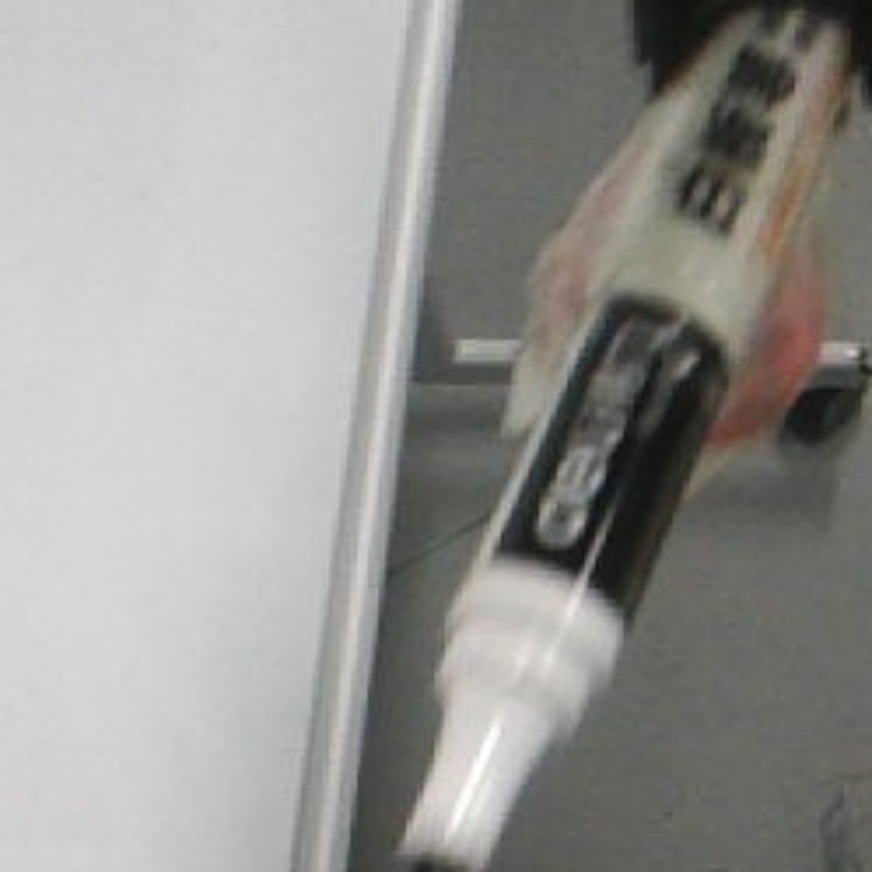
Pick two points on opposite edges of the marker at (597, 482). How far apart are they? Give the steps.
Real size: about 1.3 cm
Endpoints: (523, 453), (673, 512)
Apparent size = sqrt((673 - 523)^2 + (512 - 453)^2) = 161 px
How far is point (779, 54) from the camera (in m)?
0.162
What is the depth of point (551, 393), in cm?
14.6
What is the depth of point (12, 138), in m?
0.392
